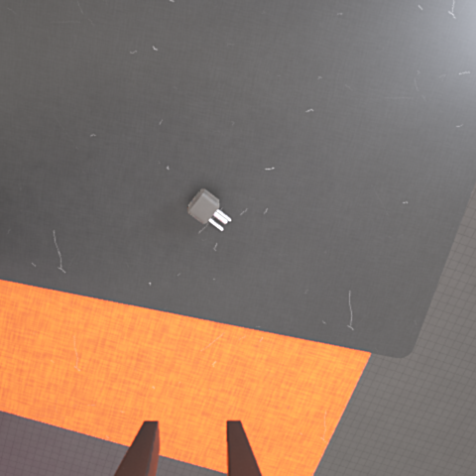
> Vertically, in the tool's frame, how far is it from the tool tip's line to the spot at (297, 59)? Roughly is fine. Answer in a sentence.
In the end effector frame, the vertical misalignment between the approach axis and the spot at (297, 59) is 159 mm up.
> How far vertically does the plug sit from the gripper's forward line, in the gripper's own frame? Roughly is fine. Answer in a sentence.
Aligning the fingers with the plug, as seen in the wrist camera, takes a vertical move of 17 mm up.
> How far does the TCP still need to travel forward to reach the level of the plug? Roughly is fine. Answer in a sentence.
The approach depth from the fingertips to the plug is about 290 mm.
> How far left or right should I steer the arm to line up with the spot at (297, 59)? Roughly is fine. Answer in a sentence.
Measured sideways from the fingers, the position of the spot at (297, 59) is 87 mm right.
